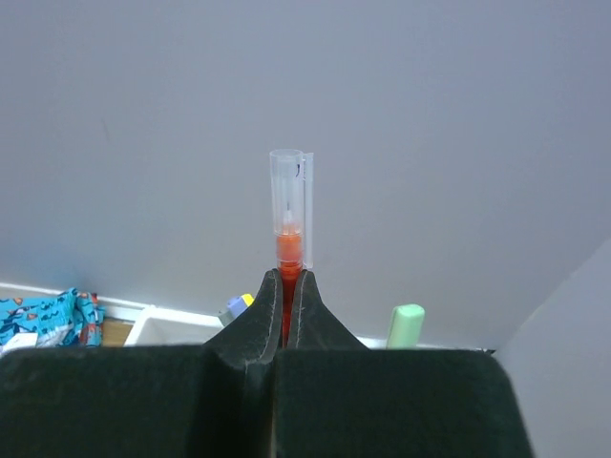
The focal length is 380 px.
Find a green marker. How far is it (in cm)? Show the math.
Position in the image: (408, 317)
Edge pixels: (390, 323), (420, 330)
Apparent span = √((420 - 390)² + (330 - 323)²) = 31 px
True span ≈ 2.2 cm
Distance from the camera = focal length × true span / apparent span = 380 × 2.2 / 31 = 27.0 cm
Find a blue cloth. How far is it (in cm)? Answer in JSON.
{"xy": [69, 319], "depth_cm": 54.2}
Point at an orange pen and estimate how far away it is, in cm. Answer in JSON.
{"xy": [291, 226], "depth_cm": 13.4}
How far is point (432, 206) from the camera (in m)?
0.398
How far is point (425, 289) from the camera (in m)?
0.499
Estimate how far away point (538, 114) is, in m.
0.315
